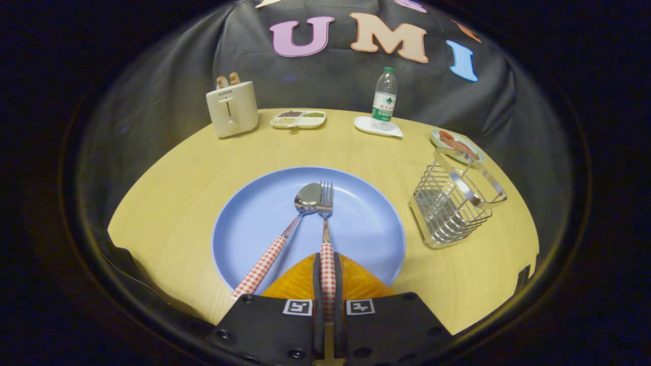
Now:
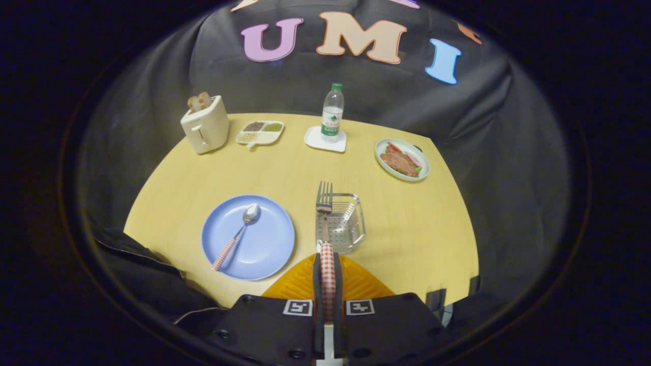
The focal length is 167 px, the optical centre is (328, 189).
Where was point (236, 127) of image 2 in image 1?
[268, 117]
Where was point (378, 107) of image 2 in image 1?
[414, 104]
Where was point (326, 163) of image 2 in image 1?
[390, 146]
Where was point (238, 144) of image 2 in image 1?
[273, 128]
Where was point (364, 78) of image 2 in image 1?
[399, 75]
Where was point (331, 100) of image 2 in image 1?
[383, 86]
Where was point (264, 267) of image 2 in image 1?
hidden
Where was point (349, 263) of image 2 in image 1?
on the gripper
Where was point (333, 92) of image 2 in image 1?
[385, 77]
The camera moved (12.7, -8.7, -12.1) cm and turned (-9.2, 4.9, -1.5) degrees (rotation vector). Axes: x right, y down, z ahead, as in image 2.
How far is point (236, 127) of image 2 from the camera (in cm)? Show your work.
Same point in image 1: (268, 117)
Lens distortion: too large to triangulate
Depth ≈ 57.0 cm
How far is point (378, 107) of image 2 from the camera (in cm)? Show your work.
Same point in image 1: (414, 104)
Lens distortion: too large to triangulate
Depth ≈ 66.2 cm
